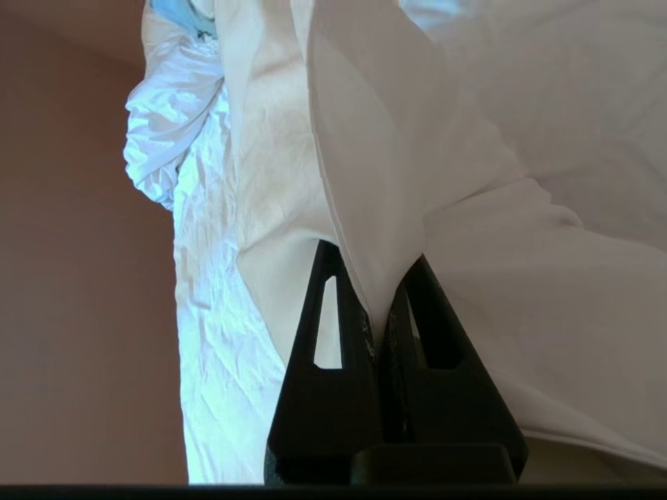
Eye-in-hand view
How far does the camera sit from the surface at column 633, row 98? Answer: Depth: 16.2 inches.
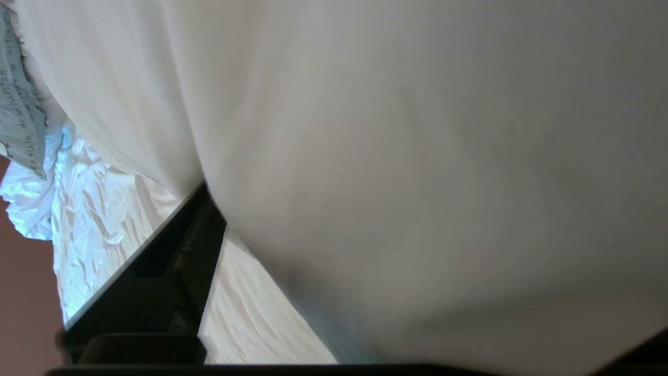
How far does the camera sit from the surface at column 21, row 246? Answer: Depth: 82.0 inches.
